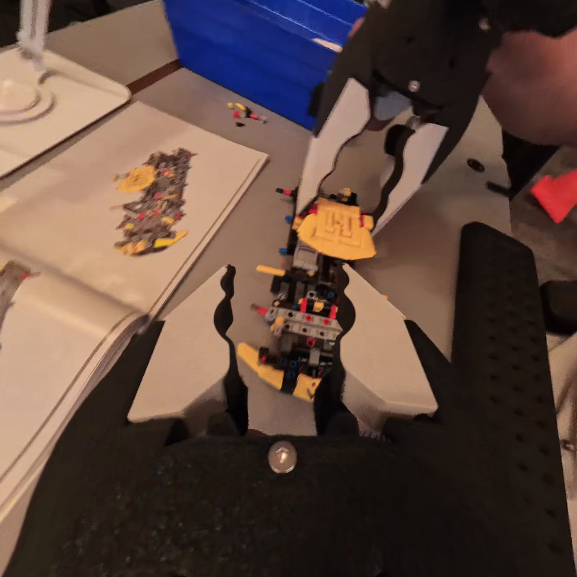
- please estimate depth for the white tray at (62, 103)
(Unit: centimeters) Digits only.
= 29.8
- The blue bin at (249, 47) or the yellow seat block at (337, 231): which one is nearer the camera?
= yellow seat block
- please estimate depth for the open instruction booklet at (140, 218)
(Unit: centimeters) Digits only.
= 24.9
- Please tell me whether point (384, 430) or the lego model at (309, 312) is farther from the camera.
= lego model at (309, 312)
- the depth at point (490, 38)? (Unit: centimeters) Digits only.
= 14.3
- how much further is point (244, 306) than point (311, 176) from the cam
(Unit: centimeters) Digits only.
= 3.5
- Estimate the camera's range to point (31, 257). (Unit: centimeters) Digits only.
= 20.9
